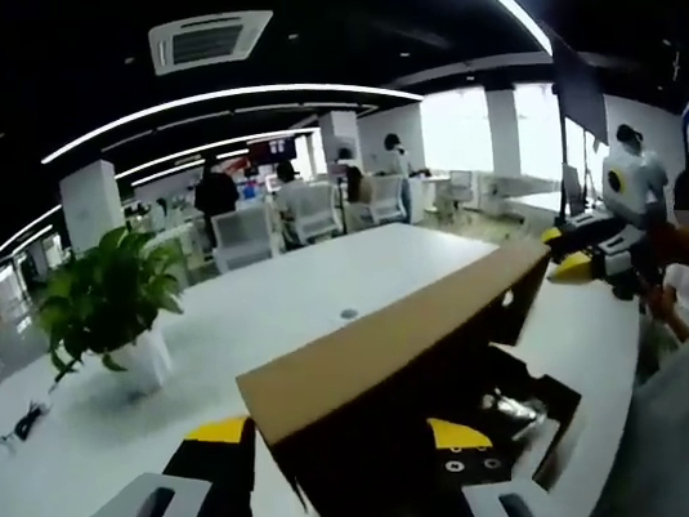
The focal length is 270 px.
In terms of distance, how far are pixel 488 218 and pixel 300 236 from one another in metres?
3.25

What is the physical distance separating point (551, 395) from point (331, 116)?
244.47 inches

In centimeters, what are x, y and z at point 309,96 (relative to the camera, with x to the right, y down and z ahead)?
(-66.2, -325.3, 469.3)

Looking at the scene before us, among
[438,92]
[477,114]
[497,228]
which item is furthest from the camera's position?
[438,92]

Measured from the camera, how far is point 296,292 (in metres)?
0.76

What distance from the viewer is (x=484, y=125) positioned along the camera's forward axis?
12.921 feet

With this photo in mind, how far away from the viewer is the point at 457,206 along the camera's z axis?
4368 mm

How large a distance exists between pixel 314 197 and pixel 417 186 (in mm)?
1980

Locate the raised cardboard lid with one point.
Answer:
[390,343]

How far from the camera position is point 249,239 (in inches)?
80.94

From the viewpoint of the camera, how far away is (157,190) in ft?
17.56

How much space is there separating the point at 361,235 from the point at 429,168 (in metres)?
4.55

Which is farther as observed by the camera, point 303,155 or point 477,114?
point 303,155

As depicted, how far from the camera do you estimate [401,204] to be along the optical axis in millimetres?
3267

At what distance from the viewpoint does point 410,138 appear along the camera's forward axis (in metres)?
5.28

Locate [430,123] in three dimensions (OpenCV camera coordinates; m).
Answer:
(1.700, -2.746, 4.780)

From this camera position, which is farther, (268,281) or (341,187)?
(341,187)

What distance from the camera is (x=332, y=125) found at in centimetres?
553.9
